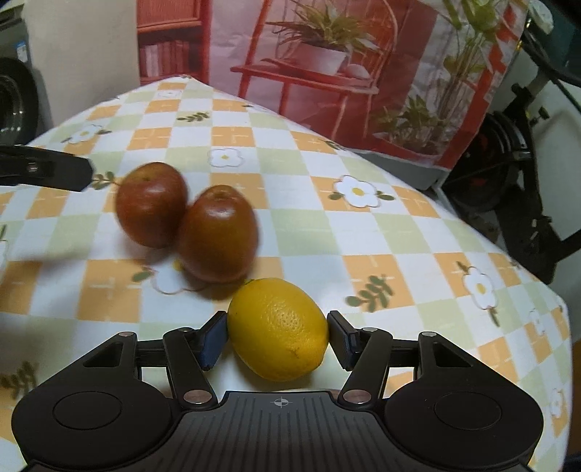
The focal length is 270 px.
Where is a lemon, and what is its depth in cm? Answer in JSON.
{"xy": [278, 327], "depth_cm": 11.9}
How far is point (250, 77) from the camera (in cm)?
66.1
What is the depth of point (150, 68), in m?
0.566
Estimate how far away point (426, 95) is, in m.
0.714
